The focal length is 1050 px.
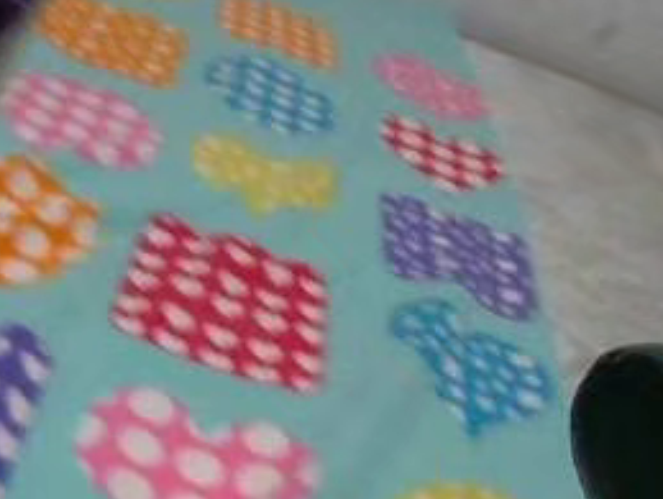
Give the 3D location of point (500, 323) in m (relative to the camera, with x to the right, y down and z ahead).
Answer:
(0.121, 0.055, 0.767)

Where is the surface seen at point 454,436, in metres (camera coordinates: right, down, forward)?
(0.073, 0.113, 0.628)

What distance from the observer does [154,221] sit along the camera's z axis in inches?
26.87

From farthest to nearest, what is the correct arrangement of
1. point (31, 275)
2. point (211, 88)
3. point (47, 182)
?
point (211, 88)
point (47, 182)
point (31, 275)

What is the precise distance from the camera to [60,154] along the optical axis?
2.288ft

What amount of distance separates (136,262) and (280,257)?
0.115 m

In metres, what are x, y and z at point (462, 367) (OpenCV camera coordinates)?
(0.085, 0.079, 0.698)

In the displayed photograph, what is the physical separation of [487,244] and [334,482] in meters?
0.366

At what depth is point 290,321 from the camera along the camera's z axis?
65.5 centimetres

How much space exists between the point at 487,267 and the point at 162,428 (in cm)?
37.8

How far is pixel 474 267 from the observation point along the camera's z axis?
815mm

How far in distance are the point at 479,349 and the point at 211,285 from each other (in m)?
0.198

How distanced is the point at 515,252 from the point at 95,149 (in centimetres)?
36.0

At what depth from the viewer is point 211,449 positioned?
0.528 metres

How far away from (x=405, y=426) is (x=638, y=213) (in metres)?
0.550

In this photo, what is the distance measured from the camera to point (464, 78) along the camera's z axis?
1.185 metres

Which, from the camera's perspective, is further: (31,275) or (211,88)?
(211,88)

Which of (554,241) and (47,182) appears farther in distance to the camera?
(554,241)

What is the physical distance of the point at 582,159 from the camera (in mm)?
1147

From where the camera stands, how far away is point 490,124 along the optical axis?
111.9 centimetres

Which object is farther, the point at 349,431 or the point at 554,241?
the point at 554,241

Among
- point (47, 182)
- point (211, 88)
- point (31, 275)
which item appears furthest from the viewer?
point (211, 88)

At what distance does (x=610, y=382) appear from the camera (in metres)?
0.101
